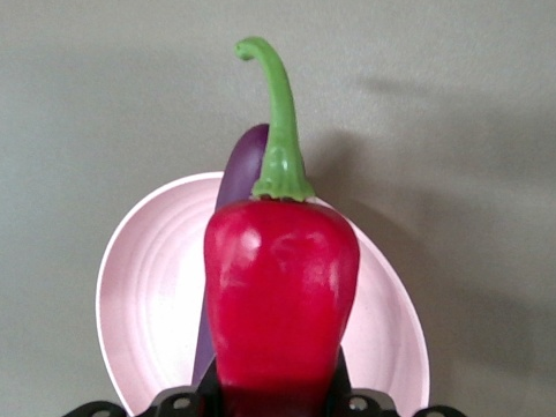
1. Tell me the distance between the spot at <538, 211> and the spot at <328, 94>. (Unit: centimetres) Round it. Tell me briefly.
I get 11 cm.
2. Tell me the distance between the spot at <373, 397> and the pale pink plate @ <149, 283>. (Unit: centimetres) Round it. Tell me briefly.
I get 19 cm.
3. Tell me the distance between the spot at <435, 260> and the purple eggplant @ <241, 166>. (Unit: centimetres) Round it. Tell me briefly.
I get 11 cm.
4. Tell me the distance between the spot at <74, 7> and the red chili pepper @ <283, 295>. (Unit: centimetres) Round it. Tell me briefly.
I get 25 cm.
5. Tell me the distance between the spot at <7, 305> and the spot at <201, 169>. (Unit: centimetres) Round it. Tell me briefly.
I get 21 cm.
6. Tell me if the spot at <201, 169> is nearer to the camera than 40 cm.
Yes.
